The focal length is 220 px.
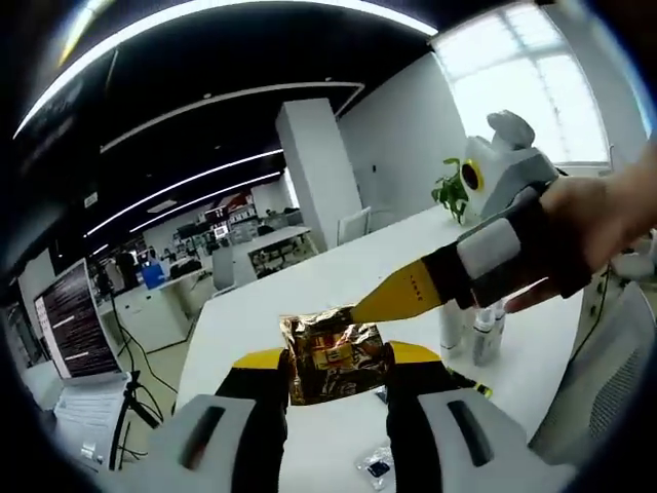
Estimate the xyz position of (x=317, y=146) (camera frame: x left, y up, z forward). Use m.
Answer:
(0.226, 1.412, 2.865)

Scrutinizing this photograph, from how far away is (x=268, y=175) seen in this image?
5.53 metres

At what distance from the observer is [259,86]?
6.847ft

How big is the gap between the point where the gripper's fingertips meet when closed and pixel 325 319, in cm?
0.8

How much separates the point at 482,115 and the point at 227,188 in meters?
5.62

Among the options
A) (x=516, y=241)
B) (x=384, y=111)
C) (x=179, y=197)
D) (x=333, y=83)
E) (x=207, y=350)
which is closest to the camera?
(x=516, y=241)

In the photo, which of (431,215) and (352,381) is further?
(431,215)

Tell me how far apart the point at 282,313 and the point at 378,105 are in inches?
135.00

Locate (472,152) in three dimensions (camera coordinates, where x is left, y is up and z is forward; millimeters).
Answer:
(-102, 68, 125)

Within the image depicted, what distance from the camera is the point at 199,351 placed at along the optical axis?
52.5cm

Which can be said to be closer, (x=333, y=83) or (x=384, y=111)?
(x=333, y=83)

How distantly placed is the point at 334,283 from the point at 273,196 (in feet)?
16.61

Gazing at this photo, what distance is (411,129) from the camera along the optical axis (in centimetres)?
258.7

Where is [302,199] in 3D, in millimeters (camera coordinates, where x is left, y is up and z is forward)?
(478, 701, 3255)

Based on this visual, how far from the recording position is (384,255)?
2.990 ft

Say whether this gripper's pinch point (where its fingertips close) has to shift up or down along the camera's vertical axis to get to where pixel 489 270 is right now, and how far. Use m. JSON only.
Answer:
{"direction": "up", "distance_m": 0.038}

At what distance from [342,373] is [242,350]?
0.51m

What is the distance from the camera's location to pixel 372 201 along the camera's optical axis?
393.6 cm

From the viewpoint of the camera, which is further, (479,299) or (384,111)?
(384,111)

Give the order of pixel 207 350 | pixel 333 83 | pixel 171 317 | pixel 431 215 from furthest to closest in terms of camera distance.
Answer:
pixel 333 83, pixel 171 317, pixel 431 215, pixel 207 350

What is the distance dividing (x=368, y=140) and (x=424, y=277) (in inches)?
150.55

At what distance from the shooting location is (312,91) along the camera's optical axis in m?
2.82

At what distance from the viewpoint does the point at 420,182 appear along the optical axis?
283.4 centimetres

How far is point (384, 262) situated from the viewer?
832 millimetres

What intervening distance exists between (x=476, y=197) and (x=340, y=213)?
119.25 inches

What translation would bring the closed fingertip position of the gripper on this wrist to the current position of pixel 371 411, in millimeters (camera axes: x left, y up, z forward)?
(-59, -200, 130)

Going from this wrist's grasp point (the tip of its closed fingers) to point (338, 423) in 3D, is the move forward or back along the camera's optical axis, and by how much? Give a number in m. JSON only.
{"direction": "forward", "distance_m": 0.122}
